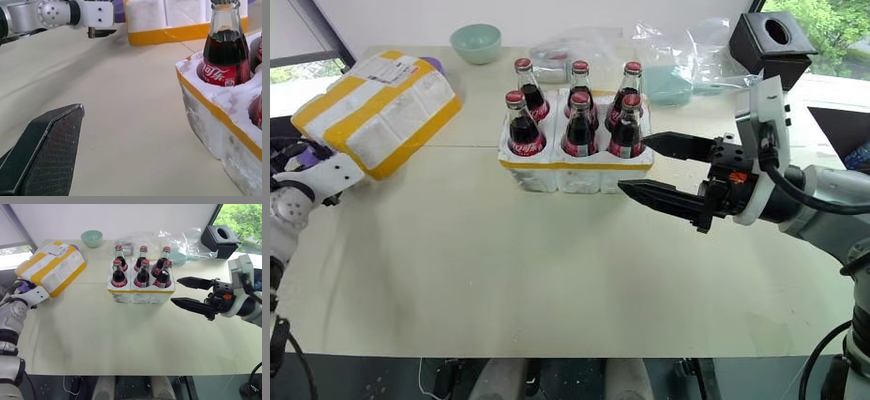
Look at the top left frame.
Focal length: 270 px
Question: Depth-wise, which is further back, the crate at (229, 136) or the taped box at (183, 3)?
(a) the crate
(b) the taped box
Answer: b

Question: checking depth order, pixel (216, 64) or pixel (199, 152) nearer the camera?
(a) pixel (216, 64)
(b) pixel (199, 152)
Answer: a

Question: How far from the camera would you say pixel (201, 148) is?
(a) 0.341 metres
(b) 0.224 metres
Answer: a

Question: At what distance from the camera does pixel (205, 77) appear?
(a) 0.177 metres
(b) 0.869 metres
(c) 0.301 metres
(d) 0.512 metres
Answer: c

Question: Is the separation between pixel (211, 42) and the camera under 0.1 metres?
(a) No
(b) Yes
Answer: a

